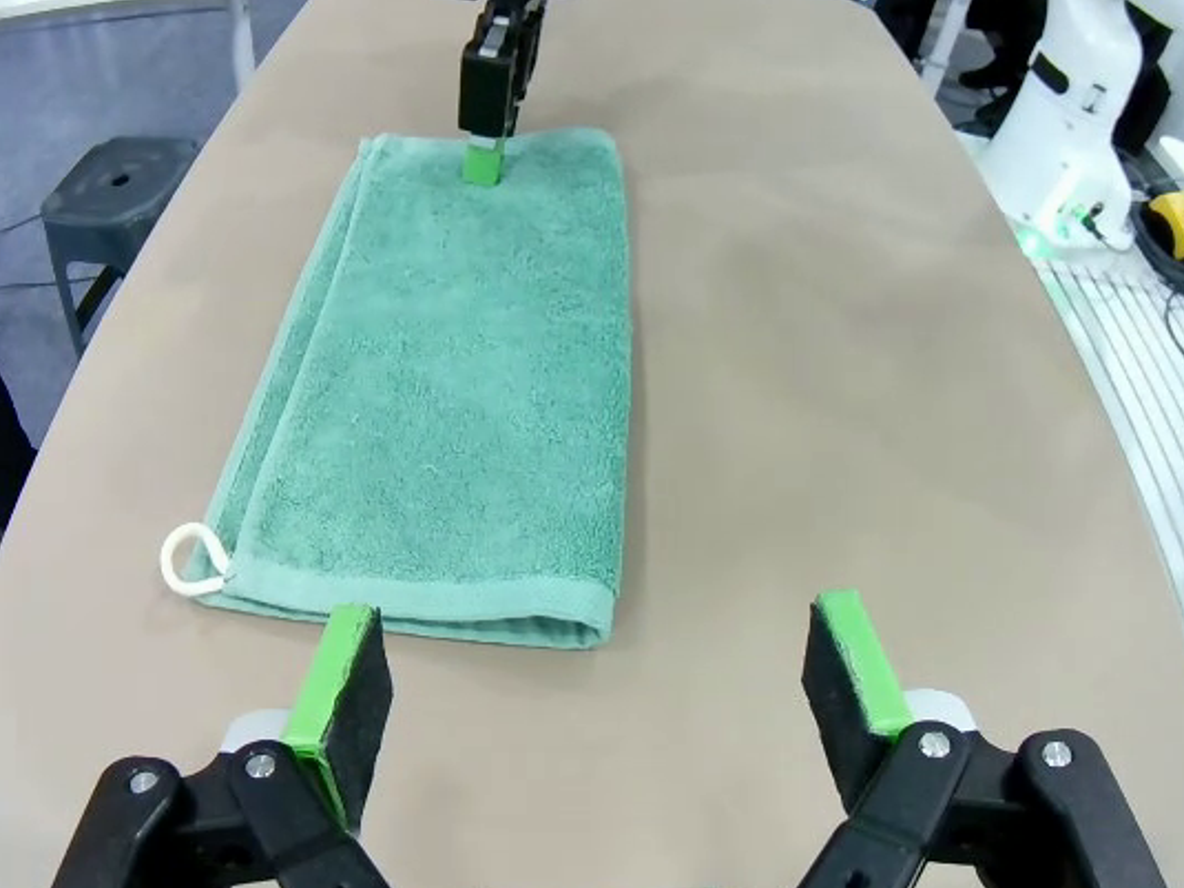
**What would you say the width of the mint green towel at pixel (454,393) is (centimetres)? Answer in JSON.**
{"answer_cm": 18.5}

